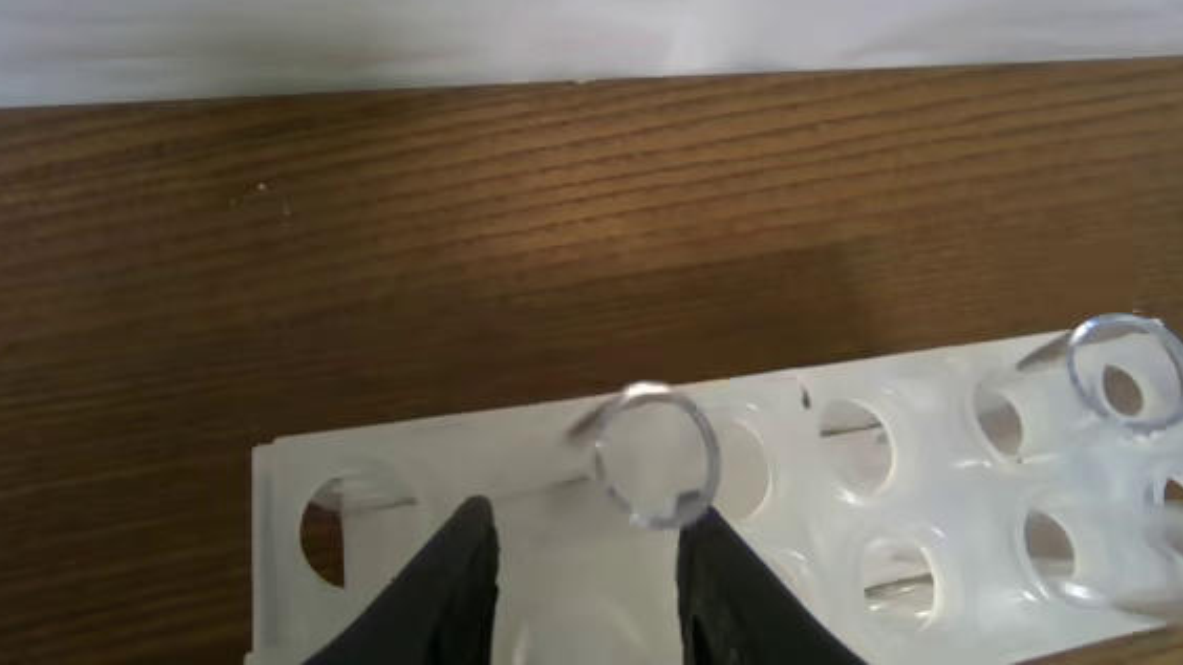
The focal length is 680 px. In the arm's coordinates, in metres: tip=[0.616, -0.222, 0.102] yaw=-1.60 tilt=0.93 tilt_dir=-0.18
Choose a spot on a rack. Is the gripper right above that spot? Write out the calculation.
Rack: at (848, 521)
Where the gripper would land: (575, 545)
Error right in the picture ≈ 0.046 m
Error up in the picture ≈ 0.005 m
Picture right, in the arm's axes = (cos(yaw), sin(yaw)) = (cos(-1.60), sin(-1.60)) = (-0.029, -1.000)
Picture up, in the arm's axes = (-sin(yaw), cos(yaw)) = (1.000, -0.029)
Move = error right × picture right + error up × picture up = 0.046 × (-0.029, -1.000) + 0.005 × (1.000, -0.029) = (0.004, -0.046) m
Target = tip + move = (0.616, -0.222) + (0.004, -0.046) = (0.620, -0.268) m
Distance to move = √(0.004² + (-0.046)²) = 0.046 m
Lined up (within 0.02 m)? 0.046 ≥ 0.02, so no
